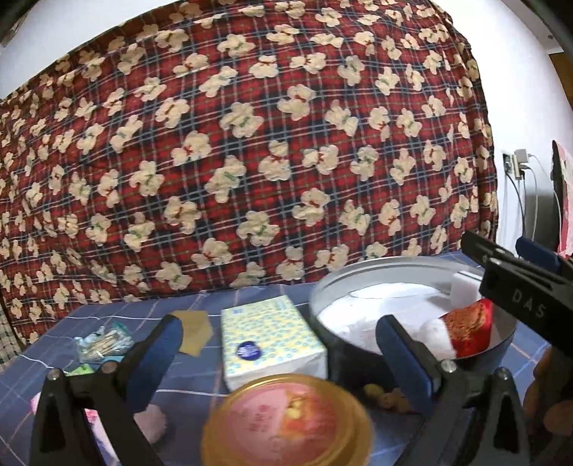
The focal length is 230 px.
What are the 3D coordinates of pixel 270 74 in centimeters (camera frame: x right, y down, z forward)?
(-2.8, -31.1, 37.8)

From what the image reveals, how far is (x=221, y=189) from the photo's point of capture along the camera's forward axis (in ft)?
1.333

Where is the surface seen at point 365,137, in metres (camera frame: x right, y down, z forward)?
(0.163, -0.200, 0.435)

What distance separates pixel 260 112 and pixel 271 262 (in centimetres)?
29.3

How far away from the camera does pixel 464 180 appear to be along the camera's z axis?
1.611 ft

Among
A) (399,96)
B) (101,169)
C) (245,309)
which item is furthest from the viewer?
(399,96)

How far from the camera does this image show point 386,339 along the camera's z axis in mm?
96

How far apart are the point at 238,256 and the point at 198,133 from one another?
250 mm

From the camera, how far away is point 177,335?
9.7 centimetres

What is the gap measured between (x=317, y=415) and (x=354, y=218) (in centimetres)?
40.8

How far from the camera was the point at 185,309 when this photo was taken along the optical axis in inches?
15.26

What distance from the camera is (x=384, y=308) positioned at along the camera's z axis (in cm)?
32.0

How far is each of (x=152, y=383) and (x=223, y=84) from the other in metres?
0.471

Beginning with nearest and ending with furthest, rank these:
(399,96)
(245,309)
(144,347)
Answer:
1. (144,347)
2. (245,309)
3. (399,96)

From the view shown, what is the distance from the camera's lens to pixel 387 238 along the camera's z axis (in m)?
0.494

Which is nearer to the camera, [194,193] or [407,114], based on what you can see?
[194,193]

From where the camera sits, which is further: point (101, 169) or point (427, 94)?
point (427, 94)

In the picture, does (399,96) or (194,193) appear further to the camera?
(399,96)

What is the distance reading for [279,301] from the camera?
0.936ft

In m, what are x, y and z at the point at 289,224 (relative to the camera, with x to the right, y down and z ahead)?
(0.005, -0.016, 0.446)

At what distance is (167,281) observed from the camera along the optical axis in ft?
1.422

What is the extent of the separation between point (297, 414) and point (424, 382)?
0.324 feet

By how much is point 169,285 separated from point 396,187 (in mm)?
540
